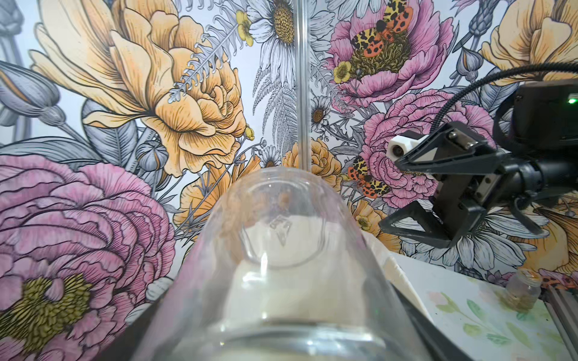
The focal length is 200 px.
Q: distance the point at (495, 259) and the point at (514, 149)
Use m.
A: My estimate is 0.589 m.
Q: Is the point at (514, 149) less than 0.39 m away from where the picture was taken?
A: yep
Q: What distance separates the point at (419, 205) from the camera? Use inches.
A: Looks like 11.6 in.
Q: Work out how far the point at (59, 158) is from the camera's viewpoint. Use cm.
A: 25.3 cm, roughly.
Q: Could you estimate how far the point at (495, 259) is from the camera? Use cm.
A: I'd say 60.9 cm.
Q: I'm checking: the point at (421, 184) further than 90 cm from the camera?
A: nope
